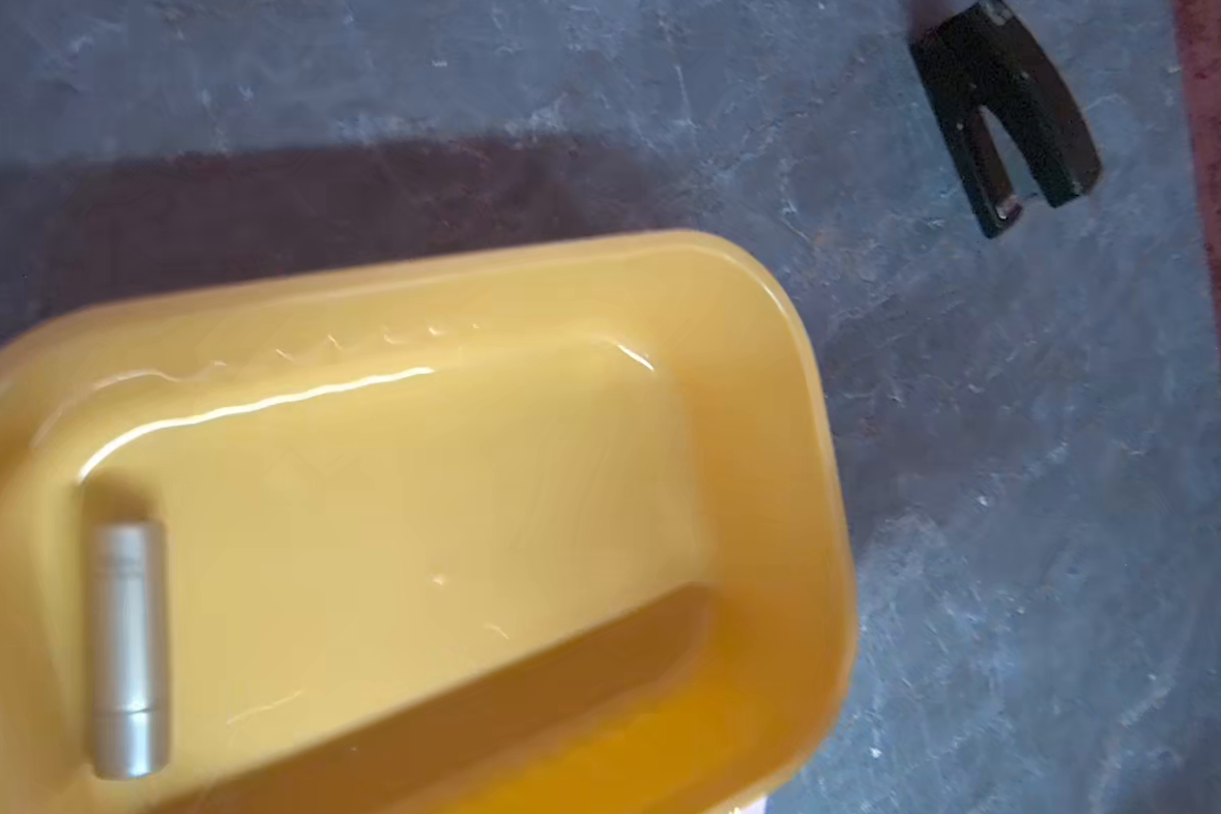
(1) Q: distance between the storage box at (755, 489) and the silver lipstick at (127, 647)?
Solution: I'd say 210 millimeters.
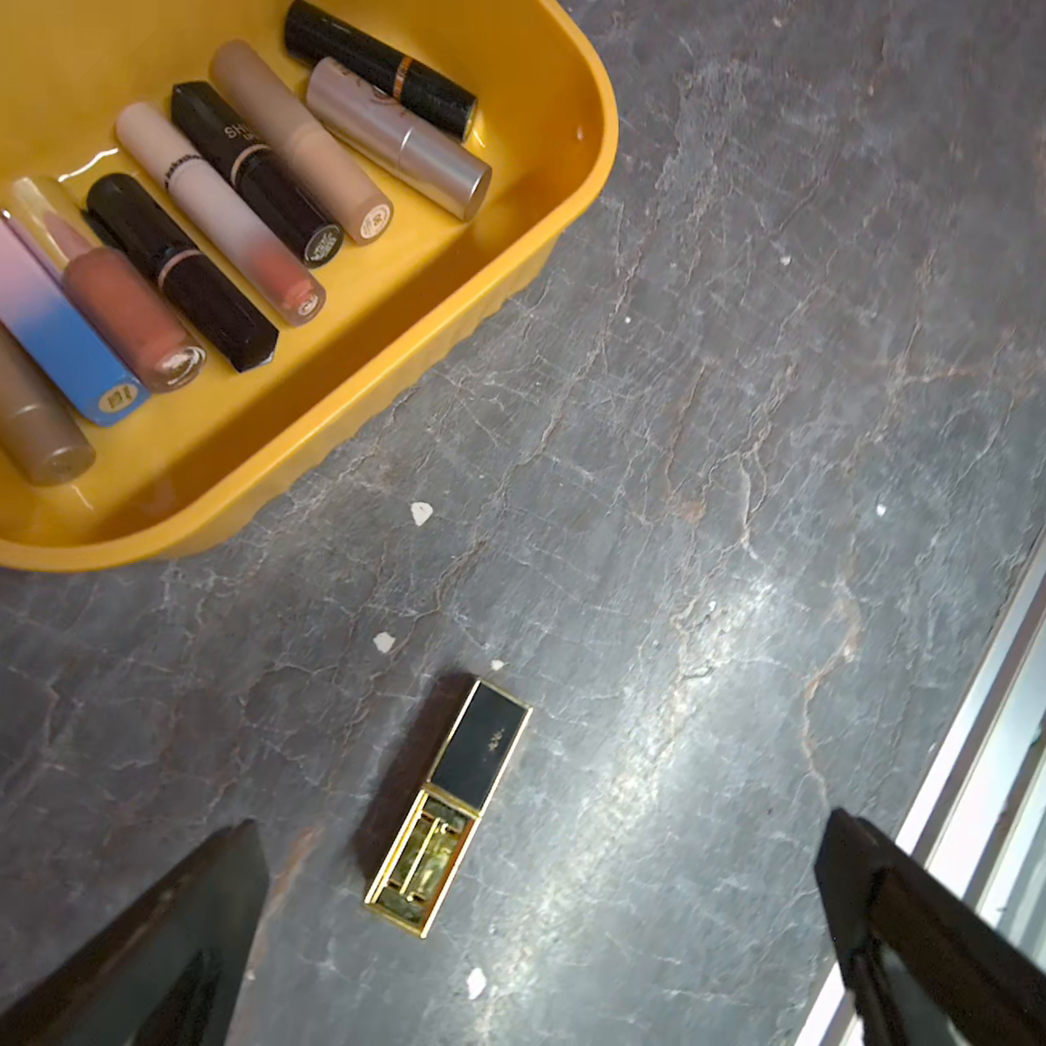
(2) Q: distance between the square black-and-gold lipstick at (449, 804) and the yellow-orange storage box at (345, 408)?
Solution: I'd say 125 millimeters.
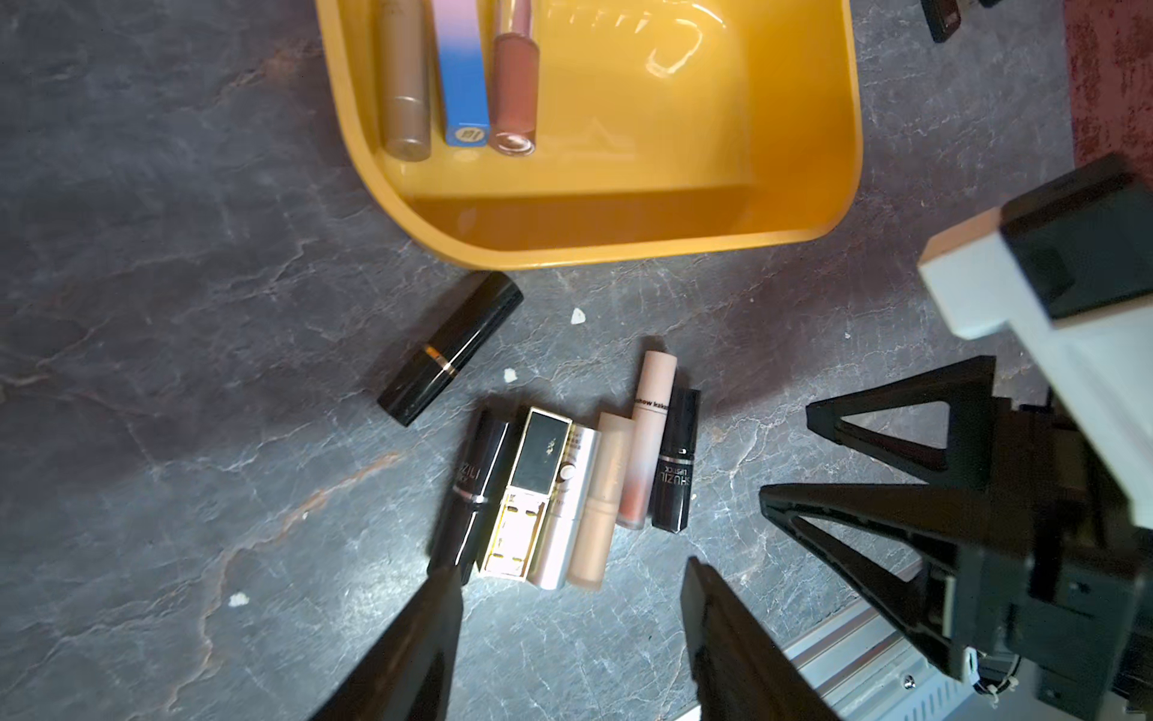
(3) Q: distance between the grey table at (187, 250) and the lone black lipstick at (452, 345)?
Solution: I'd say 110 millimeters.
